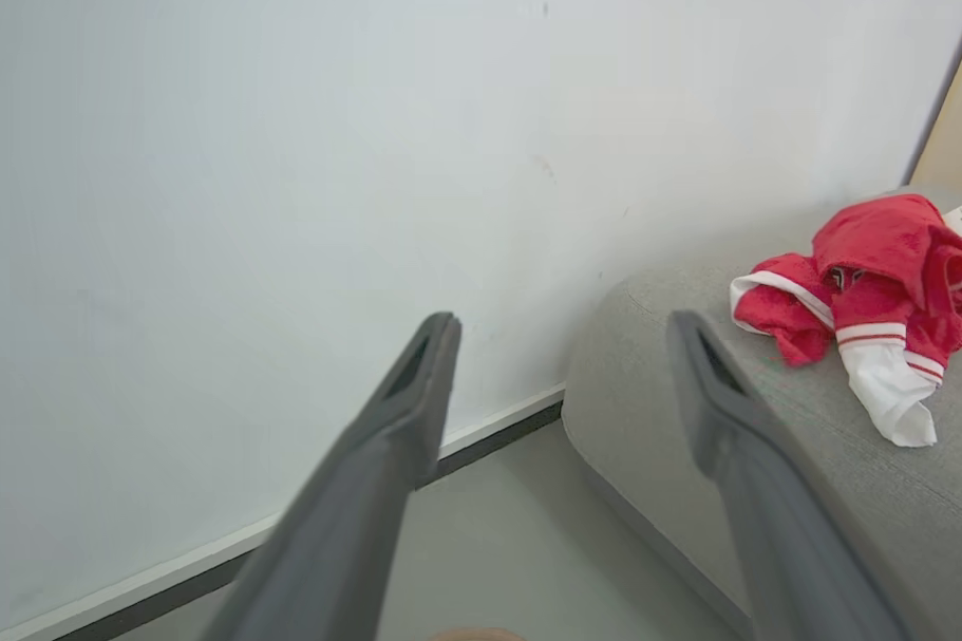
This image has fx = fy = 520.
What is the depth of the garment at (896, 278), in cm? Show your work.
Physical size ≈ 13.9 cm
Opposite edges: (839, 354), (942, 218)
Size in pixels = √((942 − 839)² + (354 − 218)²) = 171 px
Distance from the camera = focal length × physical size / size in pixels = 520 × 13.9 / 171 = 42.3 cm
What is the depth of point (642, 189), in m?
0.755
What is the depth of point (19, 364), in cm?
36.1
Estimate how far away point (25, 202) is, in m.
0.327
